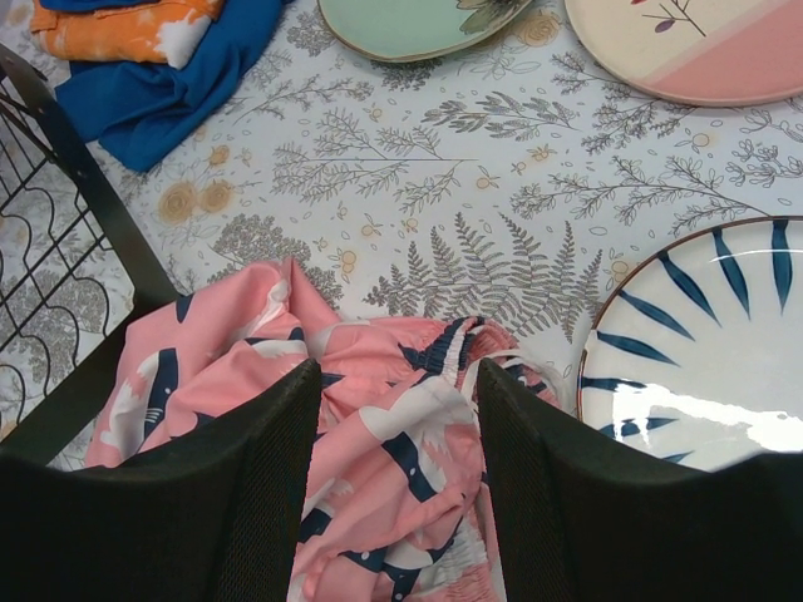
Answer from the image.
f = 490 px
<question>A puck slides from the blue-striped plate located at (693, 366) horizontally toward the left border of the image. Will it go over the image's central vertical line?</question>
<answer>yes</answer>
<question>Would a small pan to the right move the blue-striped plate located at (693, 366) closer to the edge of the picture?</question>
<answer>no</answer>
